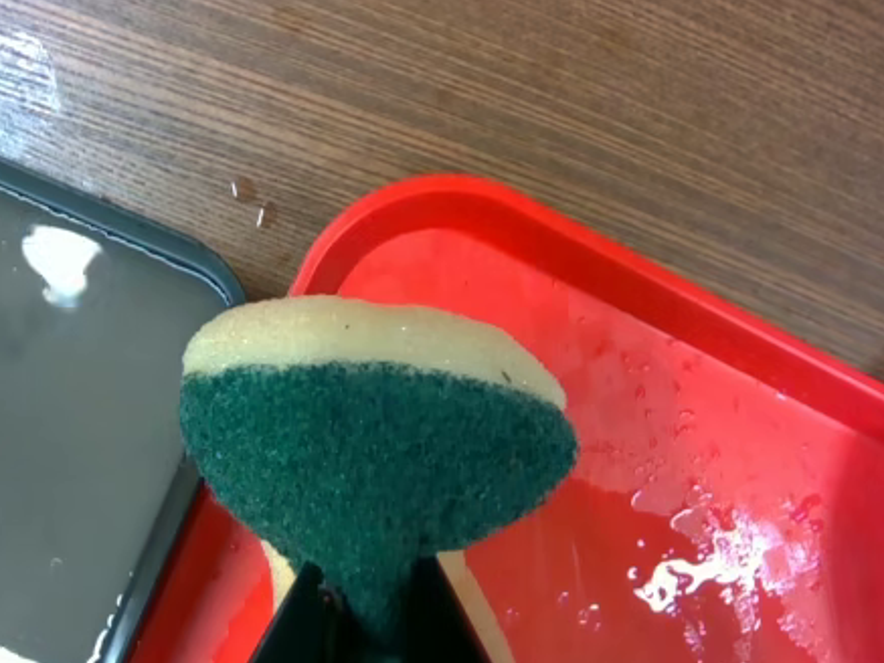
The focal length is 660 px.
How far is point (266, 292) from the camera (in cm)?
20.8
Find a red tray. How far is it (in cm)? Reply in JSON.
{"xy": [704, 587], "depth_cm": 23.1}
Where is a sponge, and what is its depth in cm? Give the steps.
Location: (381, 439)
Endpoints: (250, 305), (485, 534)
Span in pixels = sqrt((485 - 250)^2 + (534 - 305)^2) = 328 px
Physical span: about 4.5 cm
Depth = focal length * physical span / span in pixels = 660 * 4.5 / 328 = 9.1 cm
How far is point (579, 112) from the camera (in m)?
0.218
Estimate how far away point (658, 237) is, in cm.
22.4
